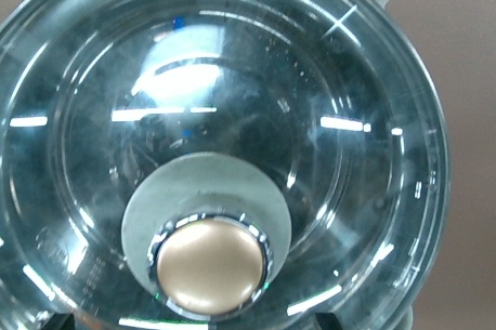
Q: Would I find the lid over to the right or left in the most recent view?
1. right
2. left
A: 2. left
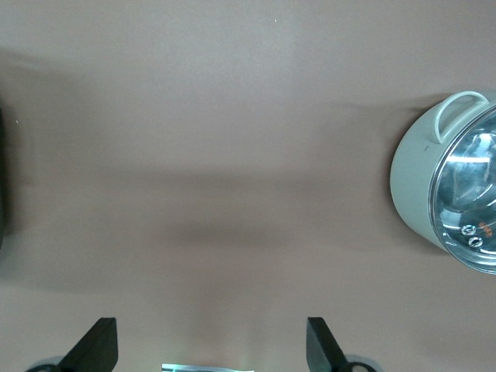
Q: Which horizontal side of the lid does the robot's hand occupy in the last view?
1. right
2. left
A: 2. left
